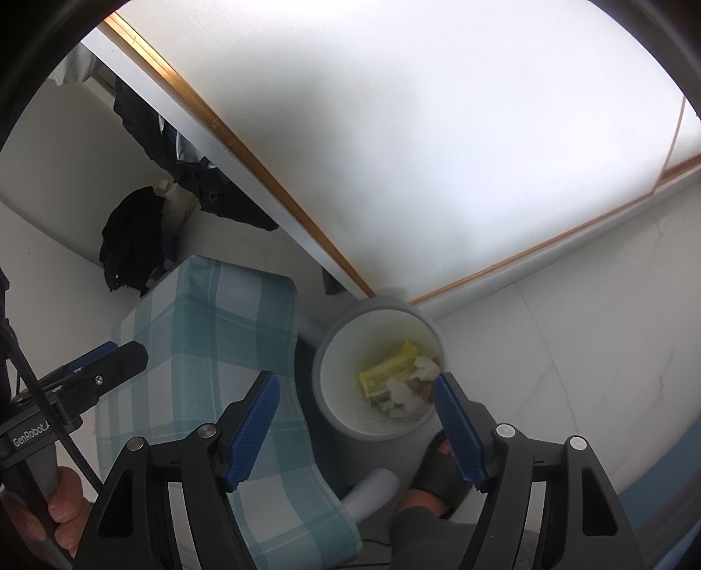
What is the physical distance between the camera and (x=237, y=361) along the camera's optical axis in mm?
313

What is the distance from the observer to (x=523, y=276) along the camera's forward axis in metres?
0.509

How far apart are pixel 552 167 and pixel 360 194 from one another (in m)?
0.211

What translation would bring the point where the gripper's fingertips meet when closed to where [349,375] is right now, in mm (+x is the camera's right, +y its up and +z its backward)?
(-15, -86, -331)

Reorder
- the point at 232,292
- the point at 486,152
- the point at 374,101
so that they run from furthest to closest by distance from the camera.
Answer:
the point at 232,292 → the point at 486,152 → the point at 374,101

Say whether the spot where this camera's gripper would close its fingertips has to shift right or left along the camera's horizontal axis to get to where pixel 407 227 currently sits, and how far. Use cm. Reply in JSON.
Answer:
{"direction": "right", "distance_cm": 4.8}

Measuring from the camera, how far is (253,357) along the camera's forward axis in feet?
1.123

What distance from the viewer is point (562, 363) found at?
444 mm

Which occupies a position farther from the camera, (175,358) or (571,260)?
(571,260)

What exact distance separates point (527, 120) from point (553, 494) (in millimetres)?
246

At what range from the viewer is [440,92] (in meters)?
0.130

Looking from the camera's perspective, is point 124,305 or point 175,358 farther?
point 124,305

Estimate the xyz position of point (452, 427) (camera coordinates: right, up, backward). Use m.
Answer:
(0.033, -0.043, -0.084)

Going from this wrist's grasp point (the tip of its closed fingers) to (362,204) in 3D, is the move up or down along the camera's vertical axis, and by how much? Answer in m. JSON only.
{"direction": "up", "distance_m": 0.120}

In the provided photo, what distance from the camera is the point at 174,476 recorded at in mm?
55

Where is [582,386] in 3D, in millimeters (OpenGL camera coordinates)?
(476, -174, -406)

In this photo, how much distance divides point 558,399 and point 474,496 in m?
0.266

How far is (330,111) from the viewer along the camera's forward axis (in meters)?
0.132

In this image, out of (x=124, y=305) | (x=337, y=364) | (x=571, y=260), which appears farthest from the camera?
(x=124, y=305)

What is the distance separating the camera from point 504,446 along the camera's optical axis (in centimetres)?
6.1

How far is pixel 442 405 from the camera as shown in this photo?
0.096 meters

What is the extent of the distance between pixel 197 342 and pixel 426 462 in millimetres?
455

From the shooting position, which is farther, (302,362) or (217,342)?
(302,362)

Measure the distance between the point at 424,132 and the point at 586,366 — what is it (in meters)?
0.574

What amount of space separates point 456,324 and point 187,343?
1.679ft

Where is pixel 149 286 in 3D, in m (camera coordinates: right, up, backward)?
(-1.094, 0.095, -1.113)

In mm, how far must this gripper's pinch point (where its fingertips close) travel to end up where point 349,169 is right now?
142
